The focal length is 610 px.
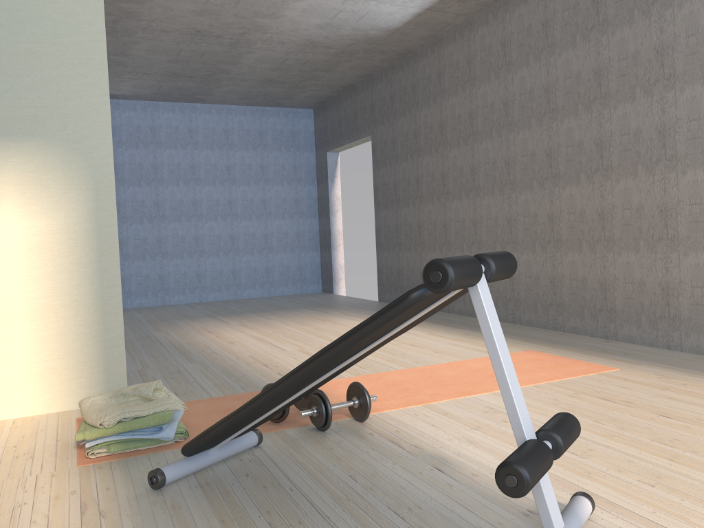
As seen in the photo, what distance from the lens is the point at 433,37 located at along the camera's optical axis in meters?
6.09

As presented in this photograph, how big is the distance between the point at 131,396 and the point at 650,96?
11.6ft

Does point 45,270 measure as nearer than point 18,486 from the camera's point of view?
No

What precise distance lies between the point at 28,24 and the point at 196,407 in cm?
204

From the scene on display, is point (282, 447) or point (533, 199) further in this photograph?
point (533, 199)

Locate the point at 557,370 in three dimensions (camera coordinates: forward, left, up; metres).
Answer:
(3.44, -1.16, -0.60)

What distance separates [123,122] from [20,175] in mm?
5497

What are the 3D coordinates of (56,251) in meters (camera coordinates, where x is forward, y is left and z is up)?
(3.04, 1.48, 0.06)

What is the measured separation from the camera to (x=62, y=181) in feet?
9.99

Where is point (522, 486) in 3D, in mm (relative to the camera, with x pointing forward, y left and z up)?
(1323, -369, -483)

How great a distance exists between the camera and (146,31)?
5.56 meters

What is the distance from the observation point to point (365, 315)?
630 cm

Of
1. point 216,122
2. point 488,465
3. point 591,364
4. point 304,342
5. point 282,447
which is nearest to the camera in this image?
point 488,465

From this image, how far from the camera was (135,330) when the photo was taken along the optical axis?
19.5ft

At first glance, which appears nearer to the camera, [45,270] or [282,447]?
[282,447]

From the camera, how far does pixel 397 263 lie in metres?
7.09

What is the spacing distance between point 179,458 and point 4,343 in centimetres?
127

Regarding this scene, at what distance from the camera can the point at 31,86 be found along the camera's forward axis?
298cm

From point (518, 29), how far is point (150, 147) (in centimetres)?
523

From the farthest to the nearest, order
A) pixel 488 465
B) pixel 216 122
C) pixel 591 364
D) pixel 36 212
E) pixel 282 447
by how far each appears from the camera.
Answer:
1. pixel 216 122
2. pixel 591 364
3. pixel 36 212
4. pixel 282 447
5. pixel 488 465

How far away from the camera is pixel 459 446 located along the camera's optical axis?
2.30 meters

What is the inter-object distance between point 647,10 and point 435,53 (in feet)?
8.23

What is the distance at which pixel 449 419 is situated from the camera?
2640 millimetres
